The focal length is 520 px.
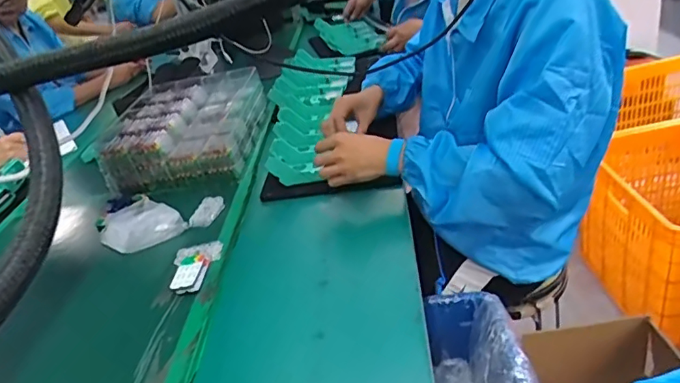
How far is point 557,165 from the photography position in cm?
69.7

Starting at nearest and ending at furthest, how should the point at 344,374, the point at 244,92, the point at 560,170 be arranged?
1. the point at 344,374
2. the point at 560,170
3. the point at 244,92

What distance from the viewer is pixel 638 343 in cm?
94.9

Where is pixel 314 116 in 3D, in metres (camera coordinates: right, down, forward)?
(-0.055, -0.164, 1.136)

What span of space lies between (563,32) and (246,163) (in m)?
0.604

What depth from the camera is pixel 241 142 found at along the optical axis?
3.281 feet

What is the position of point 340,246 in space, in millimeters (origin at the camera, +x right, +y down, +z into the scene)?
(0, 80, 754)

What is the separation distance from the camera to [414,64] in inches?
40.61

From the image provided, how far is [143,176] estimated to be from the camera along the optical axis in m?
0.955

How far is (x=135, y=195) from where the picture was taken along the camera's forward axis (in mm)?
964

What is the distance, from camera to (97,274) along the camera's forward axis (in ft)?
2.558

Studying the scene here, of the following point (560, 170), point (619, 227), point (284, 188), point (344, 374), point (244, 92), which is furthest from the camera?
point (619, 227)

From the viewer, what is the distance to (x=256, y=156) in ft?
3.440

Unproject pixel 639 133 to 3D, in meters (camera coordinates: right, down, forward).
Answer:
(0.893, -0.174, 1.537)

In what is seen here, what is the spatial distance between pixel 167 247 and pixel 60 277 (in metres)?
0.204

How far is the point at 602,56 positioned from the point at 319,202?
0.462m

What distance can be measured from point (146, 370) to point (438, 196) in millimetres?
457

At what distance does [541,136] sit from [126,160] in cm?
70.5

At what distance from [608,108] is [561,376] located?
536 millimetres

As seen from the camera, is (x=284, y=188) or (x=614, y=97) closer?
(x=614, y=97)

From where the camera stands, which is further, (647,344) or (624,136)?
(624,136)

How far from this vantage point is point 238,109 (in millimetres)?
1000
